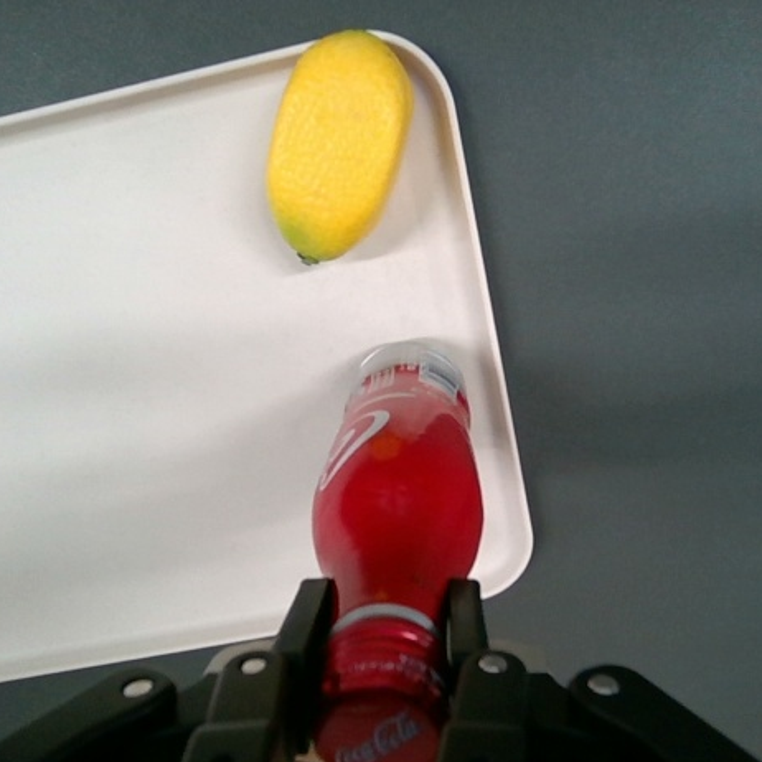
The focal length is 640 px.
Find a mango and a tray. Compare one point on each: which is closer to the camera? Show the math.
Mango: at (338, 145), depth ~ 22.5 cm
Tray: at (101, 380), depth ~ 30.0 cm
Depths: 22.5 < 30.0
Closer: mango
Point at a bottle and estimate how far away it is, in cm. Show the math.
Pixel: (398, 497)
Edges: (320, 564), (472, 564)
Apparent size = 472 - 320 = 152 px
Real size ~ 3.8 cm
Distance = focal length * real size / apparent size = 640 * 3.8 / 152 = 16.0 cm
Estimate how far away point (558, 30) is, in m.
0.260
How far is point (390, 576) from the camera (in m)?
0.140
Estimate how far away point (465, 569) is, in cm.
16.3
